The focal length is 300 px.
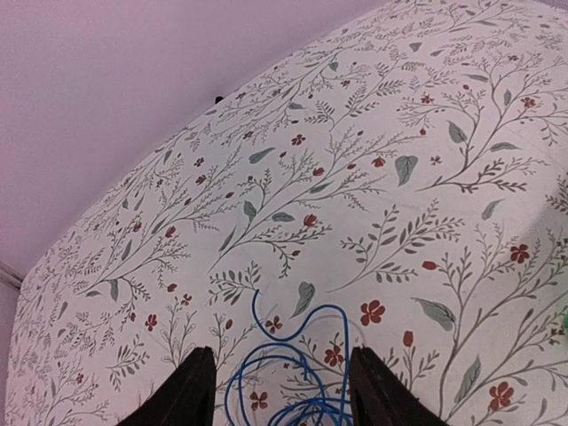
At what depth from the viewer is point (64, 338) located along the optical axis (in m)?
0.30

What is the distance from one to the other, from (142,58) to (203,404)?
49.6 centimetres

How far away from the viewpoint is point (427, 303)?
0.536 ft

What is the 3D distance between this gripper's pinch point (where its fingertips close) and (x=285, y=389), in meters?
0.10

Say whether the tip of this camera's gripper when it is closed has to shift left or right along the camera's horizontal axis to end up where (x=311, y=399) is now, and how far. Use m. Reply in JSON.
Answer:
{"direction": "right", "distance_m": 0.018}

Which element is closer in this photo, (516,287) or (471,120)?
(516,287)

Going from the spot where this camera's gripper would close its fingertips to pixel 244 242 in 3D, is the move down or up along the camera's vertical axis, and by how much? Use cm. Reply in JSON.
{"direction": "up", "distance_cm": 2.2}

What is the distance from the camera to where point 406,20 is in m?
0.40

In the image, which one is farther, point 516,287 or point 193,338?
point 193,338

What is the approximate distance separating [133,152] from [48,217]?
23.4 cm

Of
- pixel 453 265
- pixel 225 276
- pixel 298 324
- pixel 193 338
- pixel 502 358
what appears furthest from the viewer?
pixel 225 276

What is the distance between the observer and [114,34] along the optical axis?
373mm

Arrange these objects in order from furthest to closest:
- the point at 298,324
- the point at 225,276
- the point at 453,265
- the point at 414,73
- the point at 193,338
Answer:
the point at 414,73, the point at 225,276, the point at 193,338, the point at 298,324, the point at 453,265

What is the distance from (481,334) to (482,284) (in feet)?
0.10

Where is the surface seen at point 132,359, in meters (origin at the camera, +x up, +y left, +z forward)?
(-0.140, 0.137, 0.234)

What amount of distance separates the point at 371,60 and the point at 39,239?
0.70 meters

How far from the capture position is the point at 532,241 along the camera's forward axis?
0.487ft

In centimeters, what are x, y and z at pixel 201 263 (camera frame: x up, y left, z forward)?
(-5.0, 7.3, 26.9)

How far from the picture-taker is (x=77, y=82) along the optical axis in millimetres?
388

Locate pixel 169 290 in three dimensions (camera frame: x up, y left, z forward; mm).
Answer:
(-77, 106, 266)

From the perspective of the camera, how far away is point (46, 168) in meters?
0.44

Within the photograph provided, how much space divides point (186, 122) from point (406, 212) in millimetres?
431

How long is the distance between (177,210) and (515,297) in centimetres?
33.3

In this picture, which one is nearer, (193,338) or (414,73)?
(193,338)

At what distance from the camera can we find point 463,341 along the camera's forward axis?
5.48 inches

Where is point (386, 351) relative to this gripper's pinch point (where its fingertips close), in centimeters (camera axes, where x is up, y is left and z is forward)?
(-3.2, -6.2, 6.4)

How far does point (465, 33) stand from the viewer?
313 mm
